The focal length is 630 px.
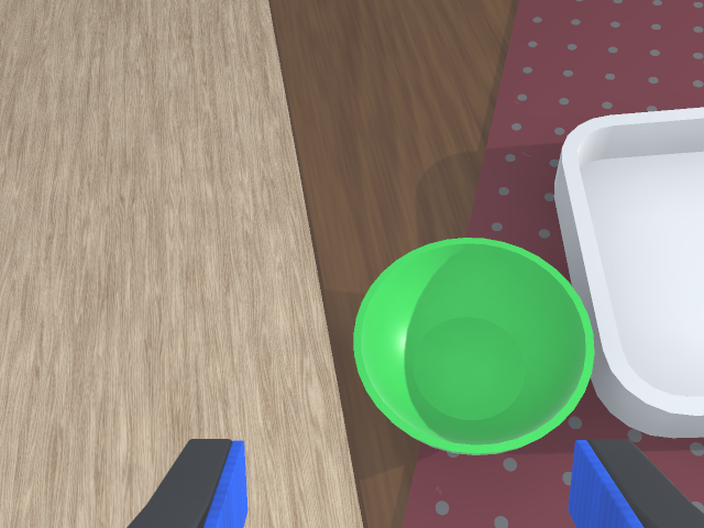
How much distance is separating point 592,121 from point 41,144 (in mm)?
1727

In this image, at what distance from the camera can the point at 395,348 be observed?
26.9 centimetres

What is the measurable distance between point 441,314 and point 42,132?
175.5 centimetres

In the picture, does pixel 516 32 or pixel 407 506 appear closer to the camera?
pixel 407 506

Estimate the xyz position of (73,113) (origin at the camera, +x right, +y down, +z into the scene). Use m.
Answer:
(-0.783, -0.421, 1.762)

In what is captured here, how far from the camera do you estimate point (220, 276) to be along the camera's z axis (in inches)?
55.11

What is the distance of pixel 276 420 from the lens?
120.4 cm

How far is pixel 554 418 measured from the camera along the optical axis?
220mm

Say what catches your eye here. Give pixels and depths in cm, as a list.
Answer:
- bowl (473, 345): 27.2 cm

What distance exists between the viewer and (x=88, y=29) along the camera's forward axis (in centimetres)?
196.8

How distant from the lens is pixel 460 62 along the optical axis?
37.6 cm

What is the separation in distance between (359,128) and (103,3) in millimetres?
2009

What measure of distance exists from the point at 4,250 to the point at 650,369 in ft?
5.239

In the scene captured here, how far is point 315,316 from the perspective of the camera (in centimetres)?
131.4

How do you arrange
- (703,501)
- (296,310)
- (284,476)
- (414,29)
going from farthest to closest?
(296,310) > (284,476) > (414,29) > (703,501)

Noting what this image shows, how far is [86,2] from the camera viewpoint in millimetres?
2048

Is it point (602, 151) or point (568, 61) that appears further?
point (568, 61)

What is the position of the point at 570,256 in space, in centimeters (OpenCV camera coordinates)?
(9.9, -0.3, 28.5)
